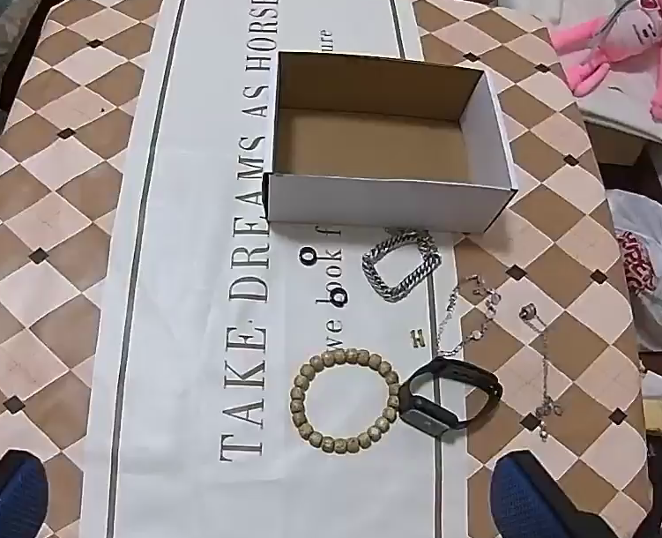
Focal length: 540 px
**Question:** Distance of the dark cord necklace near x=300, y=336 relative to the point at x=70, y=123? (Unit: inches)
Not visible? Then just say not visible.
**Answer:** not visible

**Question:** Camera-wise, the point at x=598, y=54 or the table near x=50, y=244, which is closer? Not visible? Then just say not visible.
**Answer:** The table near x=50, y=244

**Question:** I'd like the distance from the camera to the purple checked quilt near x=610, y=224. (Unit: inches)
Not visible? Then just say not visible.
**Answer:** not visible

